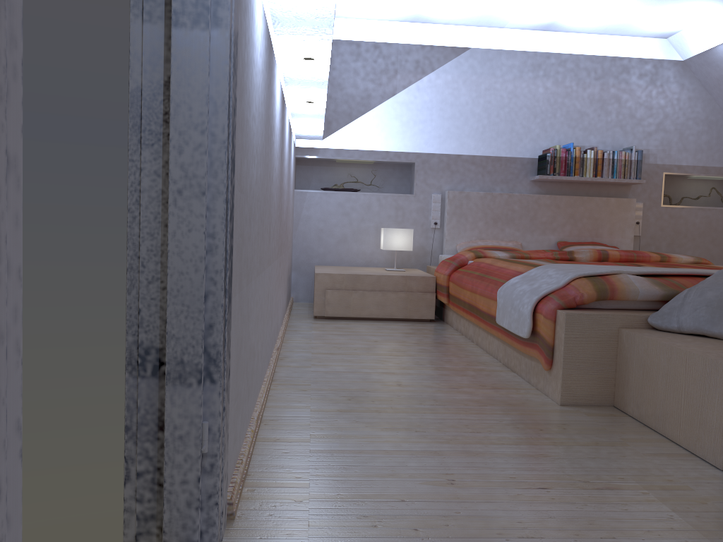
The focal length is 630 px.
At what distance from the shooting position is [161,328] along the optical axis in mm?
1226

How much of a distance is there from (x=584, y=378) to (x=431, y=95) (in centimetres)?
347

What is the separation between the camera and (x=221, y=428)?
48.7 inches

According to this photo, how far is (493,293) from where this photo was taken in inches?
126

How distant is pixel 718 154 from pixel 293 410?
497 cm

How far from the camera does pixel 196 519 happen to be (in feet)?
4.01

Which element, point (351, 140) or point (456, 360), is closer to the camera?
point (456, 360)

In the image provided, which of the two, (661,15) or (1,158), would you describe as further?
(661,15)

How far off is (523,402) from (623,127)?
3.86m

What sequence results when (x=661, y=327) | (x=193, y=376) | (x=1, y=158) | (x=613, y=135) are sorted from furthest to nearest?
(x=613, y=135) > (x=661, y=327) > (x=193, y=376) > (x=1, y=158)

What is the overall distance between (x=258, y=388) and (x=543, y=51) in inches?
170

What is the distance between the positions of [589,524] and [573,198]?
4.30 metres

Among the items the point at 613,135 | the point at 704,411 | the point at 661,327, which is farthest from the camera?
the point at 613,135

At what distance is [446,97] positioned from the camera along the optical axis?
5297 mm

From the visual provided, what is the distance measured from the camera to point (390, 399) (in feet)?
7.84

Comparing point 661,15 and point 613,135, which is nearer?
point 661,15

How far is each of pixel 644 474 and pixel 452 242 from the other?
12.0 ft

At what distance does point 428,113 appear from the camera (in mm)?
5295

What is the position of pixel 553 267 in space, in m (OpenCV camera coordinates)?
(0.89, -0.02, 2.90)

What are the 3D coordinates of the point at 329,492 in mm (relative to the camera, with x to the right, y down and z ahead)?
(-78, 540, 1528)

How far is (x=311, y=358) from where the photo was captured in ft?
10.1

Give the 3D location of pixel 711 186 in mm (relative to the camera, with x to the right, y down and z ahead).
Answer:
(3262, -787, 5838)

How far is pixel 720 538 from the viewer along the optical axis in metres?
1.37
